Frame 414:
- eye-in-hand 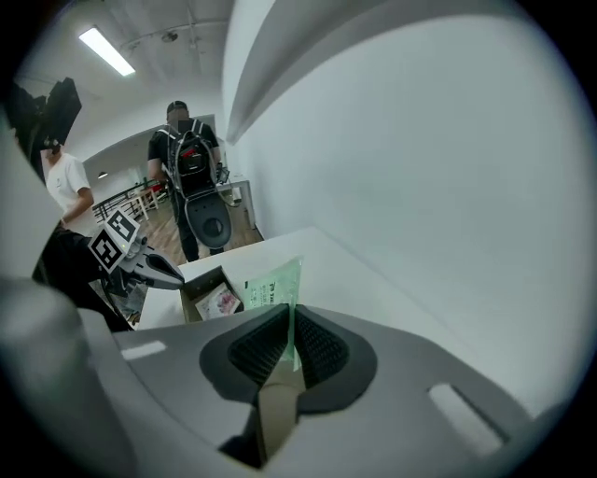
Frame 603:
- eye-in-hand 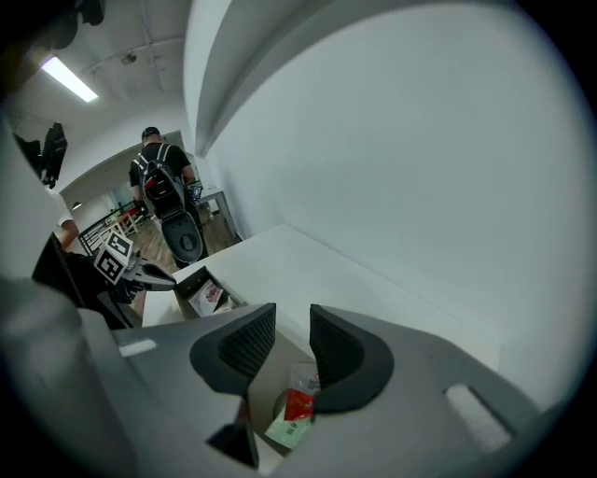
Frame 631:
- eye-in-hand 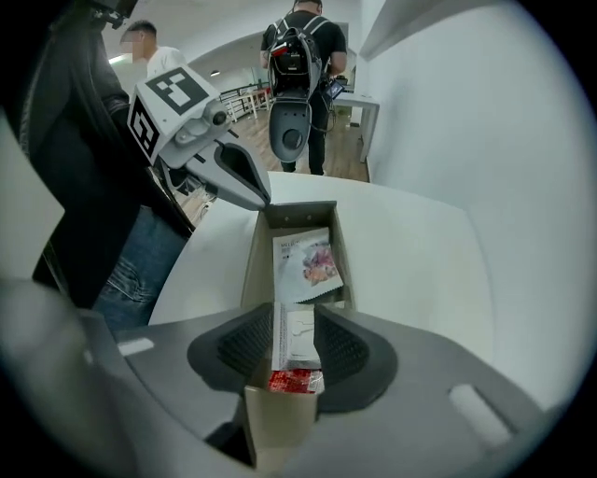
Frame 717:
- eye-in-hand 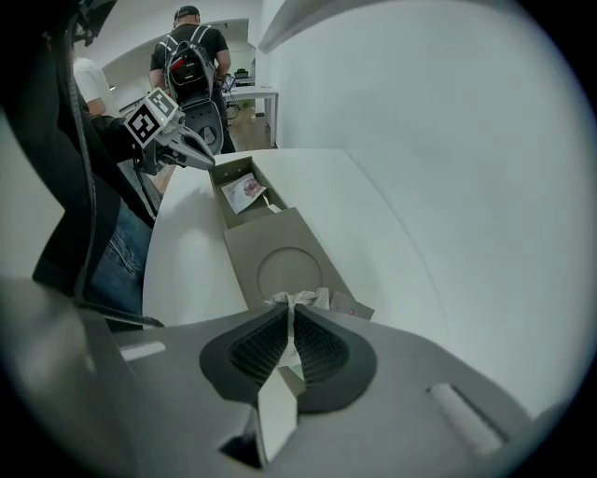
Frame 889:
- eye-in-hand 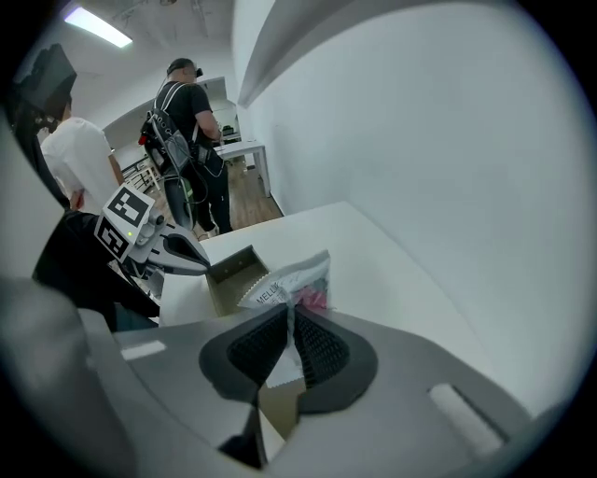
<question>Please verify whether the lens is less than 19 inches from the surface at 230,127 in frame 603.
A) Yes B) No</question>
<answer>B</answer>
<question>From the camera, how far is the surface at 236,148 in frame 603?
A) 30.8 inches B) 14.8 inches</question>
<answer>A</answer>
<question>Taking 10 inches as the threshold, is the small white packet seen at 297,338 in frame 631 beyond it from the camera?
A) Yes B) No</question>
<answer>B</answer>
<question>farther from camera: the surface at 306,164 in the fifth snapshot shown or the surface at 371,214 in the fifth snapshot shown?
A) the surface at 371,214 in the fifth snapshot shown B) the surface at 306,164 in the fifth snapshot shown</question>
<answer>B</answer>
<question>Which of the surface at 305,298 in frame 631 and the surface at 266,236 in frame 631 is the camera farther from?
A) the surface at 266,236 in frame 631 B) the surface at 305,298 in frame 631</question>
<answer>A</answer>
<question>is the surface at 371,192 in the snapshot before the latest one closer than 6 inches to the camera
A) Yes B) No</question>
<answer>B</answer>
